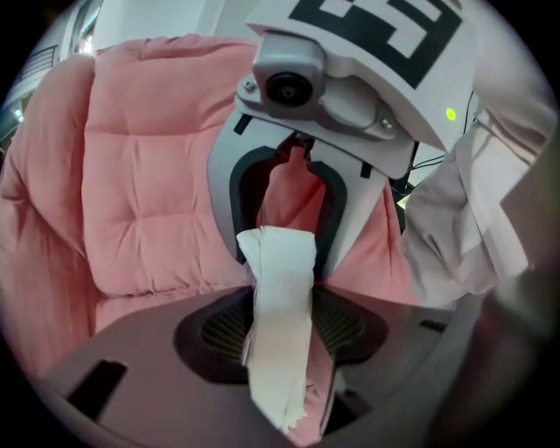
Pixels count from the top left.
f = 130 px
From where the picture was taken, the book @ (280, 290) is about 0.063 meters away.
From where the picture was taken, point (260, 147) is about 0.084 meters away.
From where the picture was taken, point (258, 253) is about 0.092 meters away.
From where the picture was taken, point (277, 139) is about 0.080 meters away.
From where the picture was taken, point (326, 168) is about 0.083 meters away.
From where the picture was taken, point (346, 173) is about 0.081 meters away.
